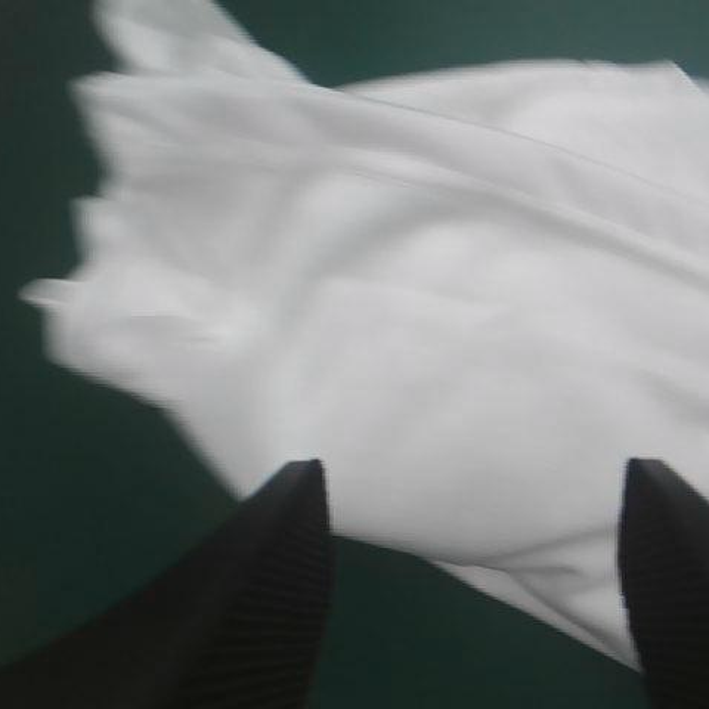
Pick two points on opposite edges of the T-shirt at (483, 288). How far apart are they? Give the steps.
Real size ≈ 19.1 cm
Edges: (409, 550), (547, 62)
Size in the image = sqrt((547 - 409)^2 + (550 - 62)^2) = 507 px
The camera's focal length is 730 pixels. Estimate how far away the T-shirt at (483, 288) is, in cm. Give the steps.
Depth = focal length * real size / size in the image = 730 * 19.1 / 507 = 27.5 cm
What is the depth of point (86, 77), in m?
0.324
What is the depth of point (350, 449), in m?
0.283
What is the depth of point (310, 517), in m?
0.108
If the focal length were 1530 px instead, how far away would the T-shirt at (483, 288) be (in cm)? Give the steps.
Depth = focal length * real size / size in the image = 1530 * 19.1 / 507 = 57.6 cm
